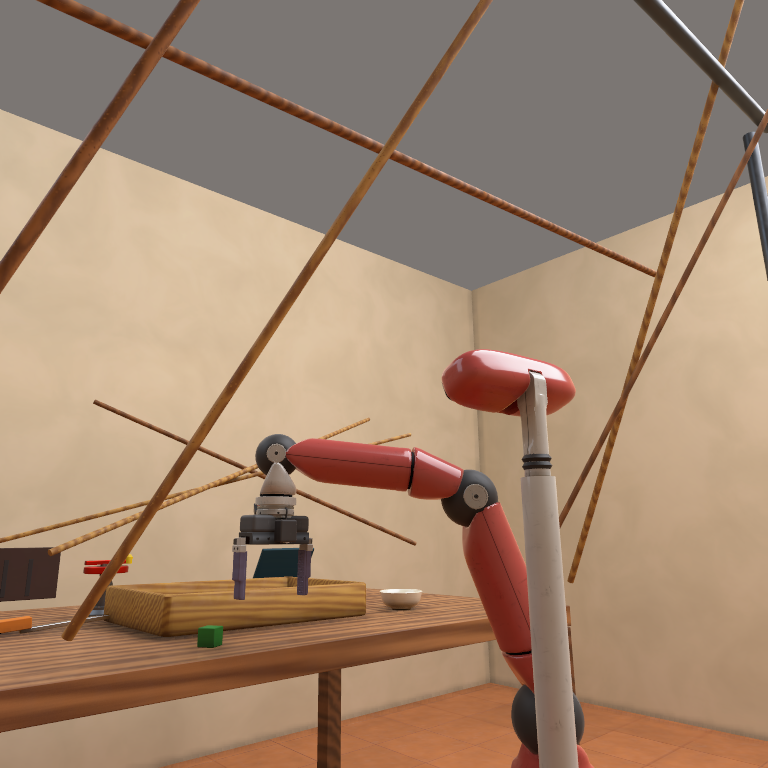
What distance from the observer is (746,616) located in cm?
291.0

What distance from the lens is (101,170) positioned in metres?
2.842

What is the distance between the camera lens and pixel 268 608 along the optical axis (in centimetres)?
127.5

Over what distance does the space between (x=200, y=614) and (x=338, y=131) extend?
94.4 cm

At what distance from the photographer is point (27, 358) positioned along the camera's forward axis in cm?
248.7

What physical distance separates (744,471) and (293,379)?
2.345 metres

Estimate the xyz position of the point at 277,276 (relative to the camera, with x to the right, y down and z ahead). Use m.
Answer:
(-0.594, -0.600, 3.404)

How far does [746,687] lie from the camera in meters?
2.866

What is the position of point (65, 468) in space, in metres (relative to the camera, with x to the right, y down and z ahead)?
(-1.307, 0.347, 2.504)

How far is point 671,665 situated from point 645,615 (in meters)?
0.257

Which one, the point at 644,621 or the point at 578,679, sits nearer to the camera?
the point at 644,621

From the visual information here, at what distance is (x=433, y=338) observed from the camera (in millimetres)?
4187

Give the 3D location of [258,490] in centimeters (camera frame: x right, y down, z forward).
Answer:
(-63.2, 53.7, 307.5)

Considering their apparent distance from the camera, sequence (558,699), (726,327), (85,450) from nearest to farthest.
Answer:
(558,699), (85,450), (726,327)

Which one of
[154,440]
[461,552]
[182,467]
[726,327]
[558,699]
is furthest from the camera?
[461,552]

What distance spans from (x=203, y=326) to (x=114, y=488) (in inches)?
34.91

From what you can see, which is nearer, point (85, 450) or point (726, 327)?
point (85, 450)

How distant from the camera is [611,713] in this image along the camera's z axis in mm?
3225

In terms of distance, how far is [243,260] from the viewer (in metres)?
3.273

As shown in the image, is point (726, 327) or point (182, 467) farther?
point (726, 327)

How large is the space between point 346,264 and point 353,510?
1.491 metres

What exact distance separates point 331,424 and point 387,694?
1.521 meters

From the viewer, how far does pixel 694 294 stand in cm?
332.9
